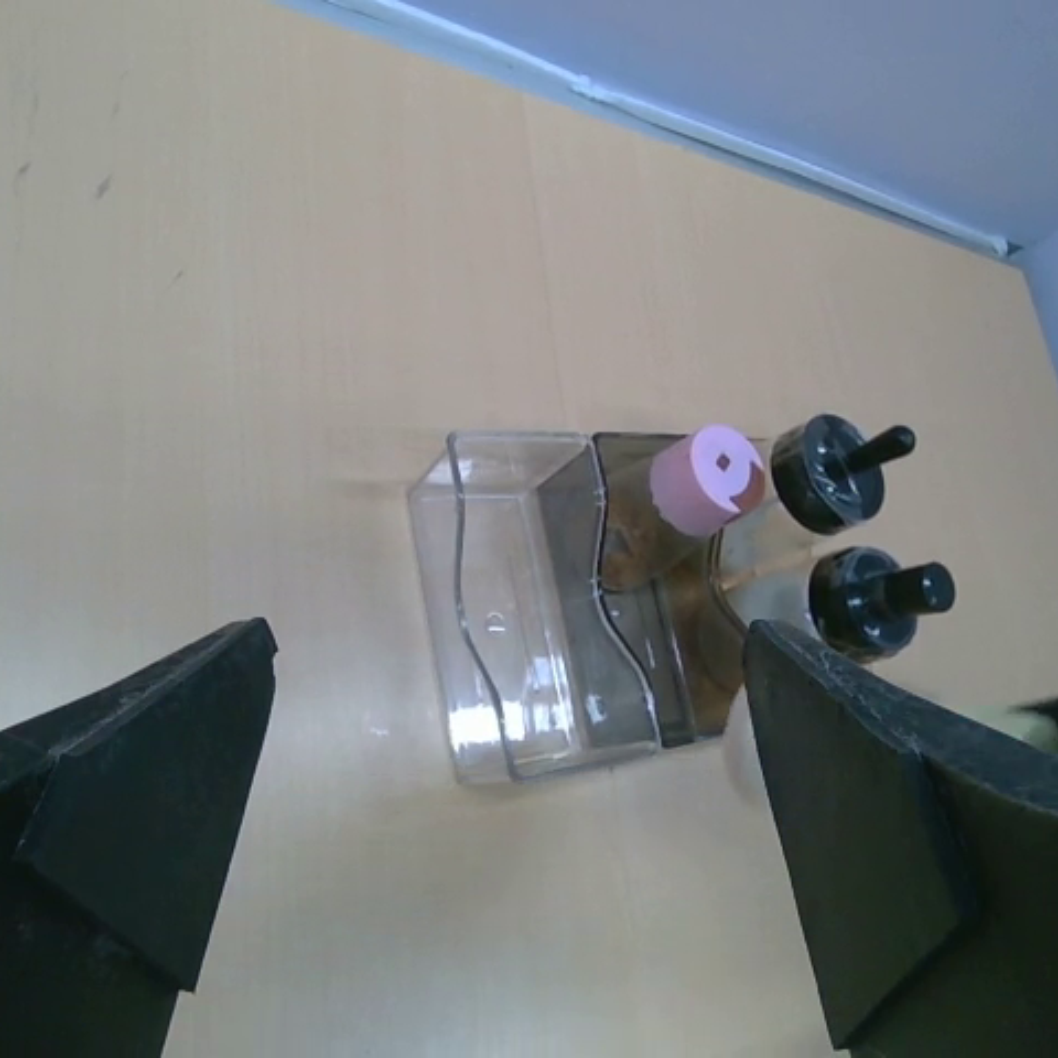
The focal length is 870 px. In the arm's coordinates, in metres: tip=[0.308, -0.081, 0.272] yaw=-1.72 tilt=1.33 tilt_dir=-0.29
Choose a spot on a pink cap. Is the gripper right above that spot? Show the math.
Pink cap: pixel (708, 474)
Where the gripper would land: (226, 800)
Gap right in the picture ≈ 0.180 m
Gap up in the picture ≈ 0.144 m
Picture right, in the arm's axes = (cos(yaw), sin(yaw)) = (cos(-1.72), sin(-1.72)) = (-0.149, -0.989)
Picture up, in the arm's axes = (-sin(yaw), cos(yaw)) = (0.989, -0.149)
Move = gap right × picture right + gap up × picture up = 0.180 × (-0.149, -0.989) + 0.144 × (0.989, -0.149) = (0.116, -0.199) m
New position = tip + move = (0.308, -0.081) + (0.116, -0.199) = (0.424, -0.280) m
Length of the move = √(0.116² + (-0.199)²) = 0.230 m
Lined up (within 0.02 m)? 0.230 ≥ 0.02, so no
